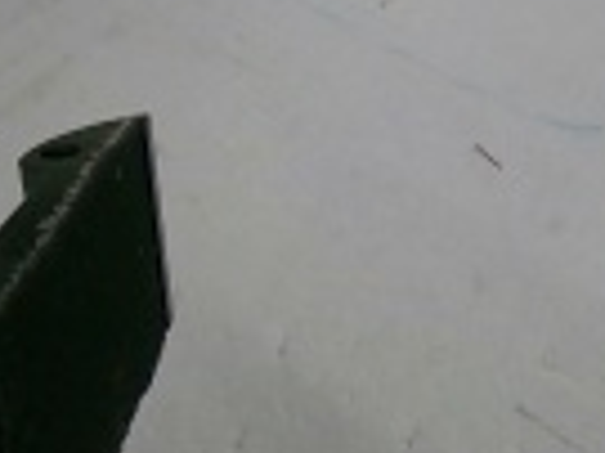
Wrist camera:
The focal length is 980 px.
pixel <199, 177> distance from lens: 20 cm.
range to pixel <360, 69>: 22 cm.
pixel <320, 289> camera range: 18 cm.
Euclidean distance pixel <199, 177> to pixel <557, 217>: 7 cm.
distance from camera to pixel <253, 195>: 20 cm.
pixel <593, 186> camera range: 19 cm.
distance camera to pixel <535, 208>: 19 cm.
